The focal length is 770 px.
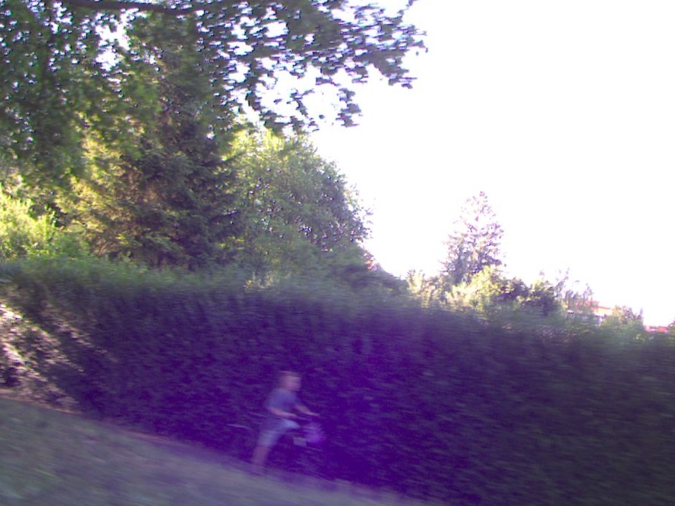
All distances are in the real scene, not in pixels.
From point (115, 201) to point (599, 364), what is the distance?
102ft

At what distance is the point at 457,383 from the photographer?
10531mm

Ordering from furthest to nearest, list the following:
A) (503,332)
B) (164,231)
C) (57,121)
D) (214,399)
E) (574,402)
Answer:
(164,231)
(57,121)
(214,399)
(503,332)
(574,402)

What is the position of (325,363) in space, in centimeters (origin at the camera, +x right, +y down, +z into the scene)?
(-17, 163, 1174)

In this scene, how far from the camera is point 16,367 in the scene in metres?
16.1

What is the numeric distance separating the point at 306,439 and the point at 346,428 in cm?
190

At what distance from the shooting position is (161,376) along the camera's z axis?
13.7 metres

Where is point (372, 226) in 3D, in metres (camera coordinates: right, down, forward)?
(3.50, -2.42, 76.19)

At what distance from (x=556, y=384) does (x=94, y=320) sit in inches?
352

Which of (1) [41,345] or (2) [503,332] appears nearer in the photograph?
(2) [503,332]

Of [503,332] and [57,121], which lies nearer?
[503,332]

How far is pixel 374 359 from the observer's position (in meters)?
11.4

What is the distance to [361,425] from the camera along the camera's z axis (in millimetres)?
11319

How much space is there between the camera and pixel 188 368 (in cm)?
1316

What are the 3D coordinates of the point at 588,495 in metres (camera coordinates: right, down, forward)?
(3.18, 2.95, 9.38)

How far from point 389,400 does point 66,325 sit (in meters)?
7.52

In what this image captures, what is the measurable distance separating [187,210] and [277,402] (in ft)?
104

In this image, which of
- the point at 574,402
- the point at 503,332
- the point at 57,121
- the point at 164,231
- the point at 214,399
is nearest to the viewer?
the point at 574,402

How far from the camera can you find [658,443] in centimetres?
896

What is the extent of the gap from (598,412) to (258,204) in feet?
191

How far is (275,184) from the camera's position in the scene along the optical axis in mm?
67226

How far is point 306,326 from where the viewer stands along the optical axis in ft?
41.2
